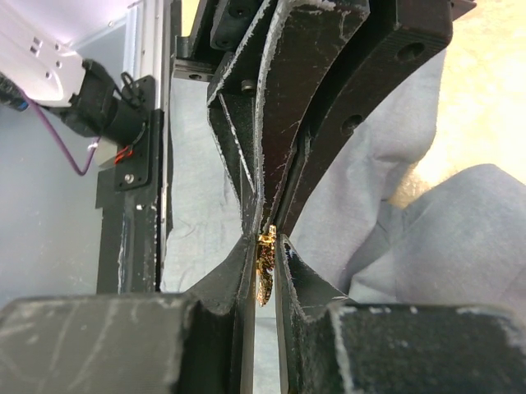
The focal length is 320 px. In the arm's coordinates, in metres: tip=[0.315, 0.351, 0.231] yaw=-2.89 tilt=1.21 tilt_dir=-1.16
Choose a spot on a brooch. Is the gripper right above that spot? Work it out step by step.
Brooch: at (265, 266)
Spot straight below the gripper: (327, 265)
Error right in the picture ≈ 0.002 m
Error up in the picture ≈ -0.013 m
Picture right, in the arm's axes = (cos(yaw), sin(yaw)) = (cos(-2.89), sin(-2.89)) = (-0.969, -0.249)
Picture up, in the arm's axes = (-sin(yaw), cos(yaw)) = (0.249, -0.969)
Move = error right * picture right + error up * picture up = 0.002 * (-0.969, -0.249) + (-0.013) * (0.249, -0.969) = (-0.005, 0.012) m
New position = tip + move = (0.315, 0.351) + (-0.005, 0.012) = (0.310, 0.363) m
Distance to move = sqrt((-0.005)^2 + 0.012^2) = 0.013 m
Lined up (within 0.02 m)? 0.013 < 0.02, so yes
